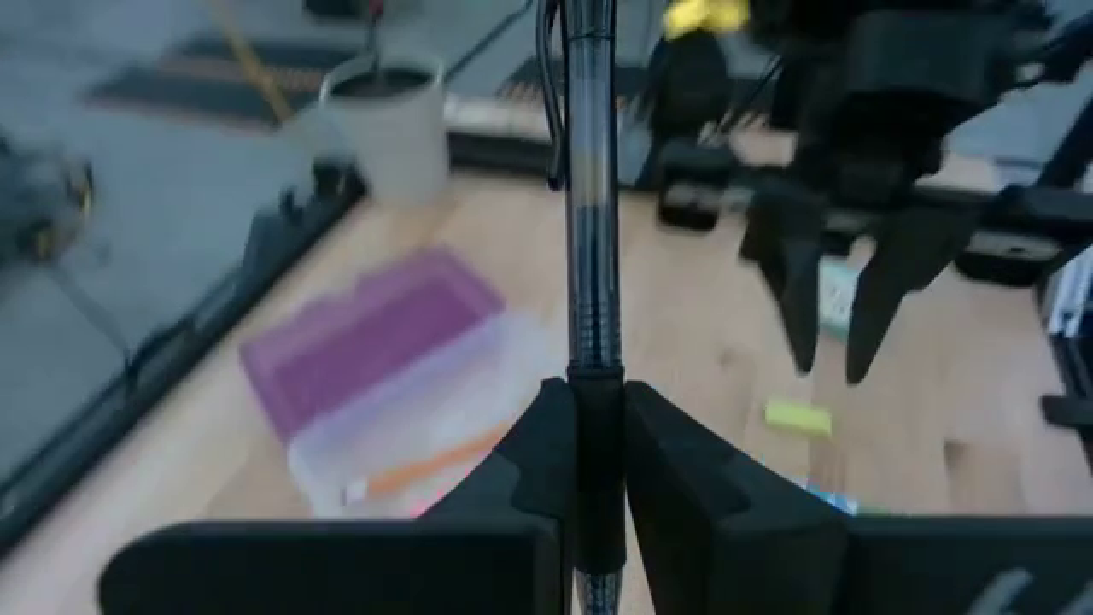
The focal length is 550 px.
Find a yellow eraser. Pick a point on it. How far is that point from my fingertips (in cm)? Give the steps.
Where the fingertips would meet: at (601, 408), depth ~ 11.0 cm
Yellow eraser: at (788, 415), depth ~ 43.5 cm
Forward = object depth - fingertip depth = 43.5 - 11.0 = 32.5 cm
Right of the fingertips ~ 17.8 cm
Down from the fingertips ~ 6.3 cm
Straight-line distance = sqrt(forward**2 + right**2 + down**2) = sqrt(32.5**2 + 17.8**2 + 6.3**2) = 37.6 cm
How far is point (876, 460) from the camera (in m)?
0.407
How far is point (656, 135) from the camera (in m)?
0.628
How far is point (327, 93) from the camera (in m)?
0.592
